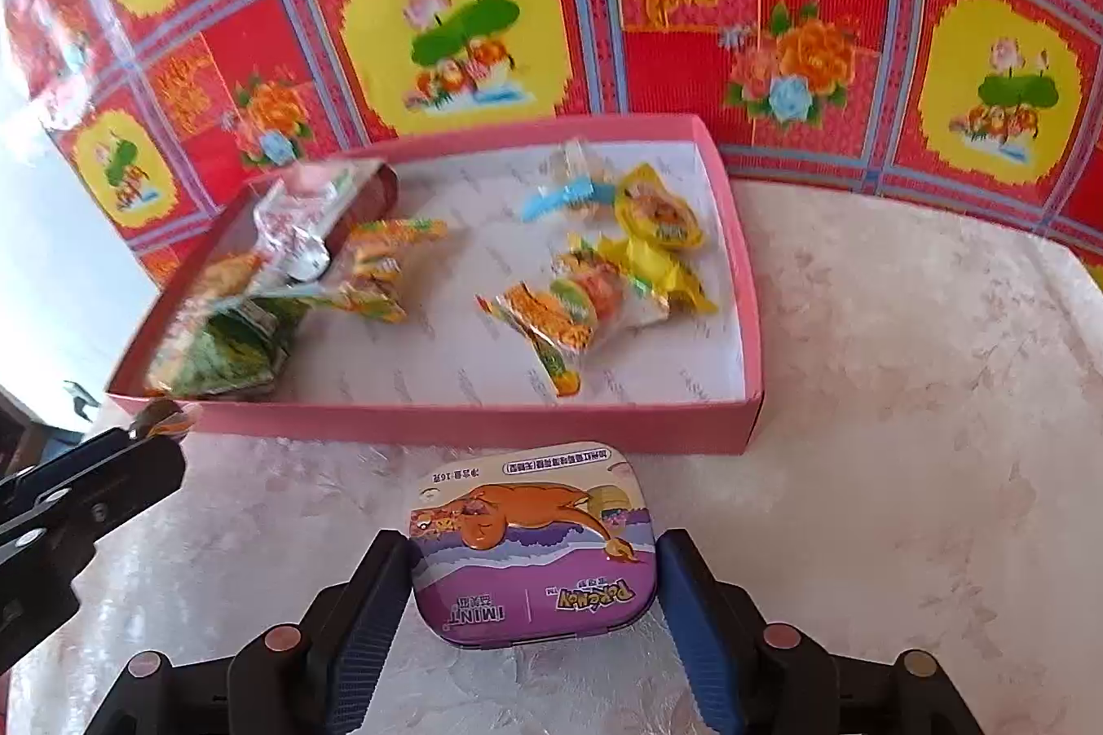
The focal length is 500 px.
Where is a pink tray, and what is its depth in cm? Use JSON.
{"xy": [470, 425], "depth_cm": 14.4}
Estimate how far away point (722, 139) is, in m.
0.217
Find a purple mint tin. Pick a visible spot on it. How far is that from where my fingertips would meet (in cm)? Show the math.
Where the fingertips would meet: pixel (540, 544), depth ≈ 12.9 cm
Purple mint tin: pixel (536, 556), depth ≈ 11.0 cm
Forward = object depth − fingertip depth = 11.0 − 12.9 = -1.9 cm
Right of the fingertips ≈ -0.1 cm
Down from the fingertips ≈ -0.3 cm
Total distance = √(forward² + right² + down²) = √((-1.9)² + (-0.1)² + (-0.3)²) = 1.9 cm
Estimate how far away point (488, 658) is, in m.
0.126
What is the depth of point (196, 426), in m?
0.184
